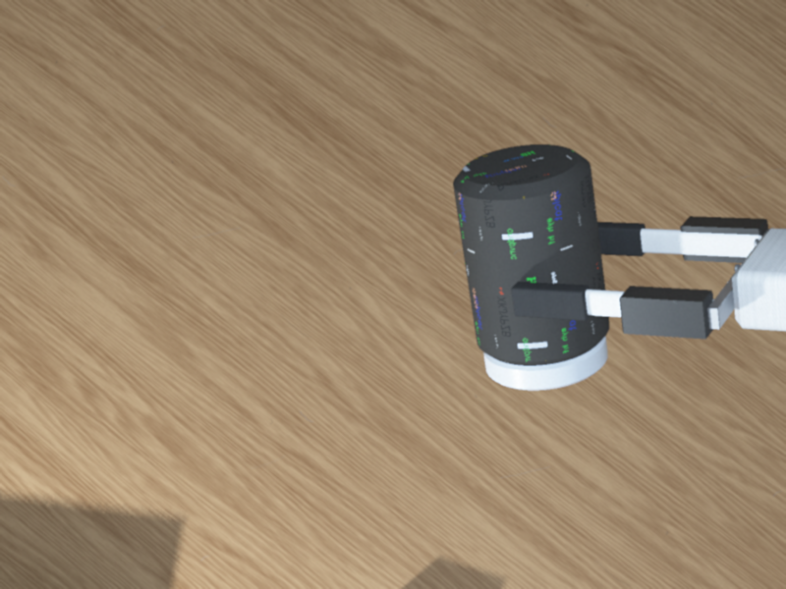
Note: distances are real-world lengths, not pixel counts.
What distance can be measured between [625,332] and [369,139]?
449 mm

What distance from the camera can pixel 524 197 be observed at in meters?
0.968

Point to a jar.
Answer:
[533, 241]

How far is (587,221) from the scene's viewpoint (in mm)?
991

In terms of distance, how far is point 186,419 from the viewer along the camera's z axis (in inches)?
51.17

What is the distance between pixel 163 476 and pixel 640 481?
1.101 ft

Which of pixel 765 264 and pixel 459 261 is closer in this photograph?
pixel 765 264

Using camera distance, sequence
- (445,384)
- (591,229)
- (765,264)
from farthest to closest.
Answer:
1. (445,384)
2. (591,229)
3. (765,264)

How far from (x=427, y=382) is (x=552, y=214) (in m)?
0.352

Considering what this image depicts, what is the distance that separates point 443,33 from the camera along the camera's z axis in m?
1.377

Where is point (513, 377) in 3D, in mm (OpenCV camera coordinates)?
(67, 46, 1019)

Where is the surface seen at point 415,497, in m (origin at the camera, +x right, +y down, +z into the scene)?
(0.016, 0.142, 1.283)

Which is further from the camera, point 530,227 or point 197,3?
point 197,3

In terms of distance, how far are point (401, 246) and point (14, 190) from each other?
289 millimetres

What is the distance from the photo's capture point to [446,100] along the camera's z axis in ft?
4.470

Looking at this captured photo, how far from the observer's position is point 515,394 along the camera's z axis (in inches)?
51.24

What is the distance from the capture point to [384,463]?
4.230 feet

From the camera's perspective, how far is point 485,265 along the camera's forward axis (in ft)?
3.262
